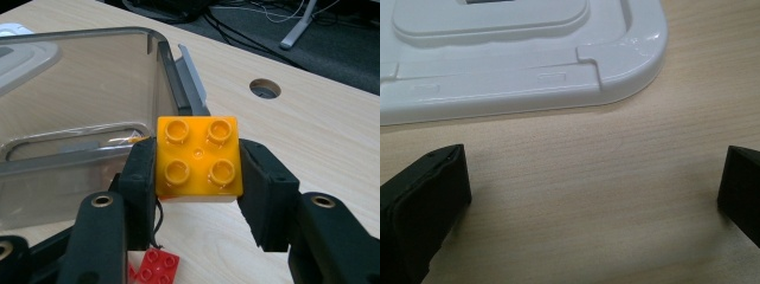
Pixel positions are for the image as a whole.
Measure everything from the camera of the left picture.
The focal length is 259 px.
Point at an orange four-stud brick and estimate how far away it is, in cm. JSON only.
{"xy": [196, 158], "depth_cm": 9.7}
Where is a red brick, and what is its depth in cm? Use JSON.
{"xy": [158, 267], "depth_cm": 23.0}
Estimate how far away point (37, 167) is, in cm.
16.2
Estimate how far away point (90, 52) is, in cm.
27.7
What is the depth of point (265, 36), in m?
1.707
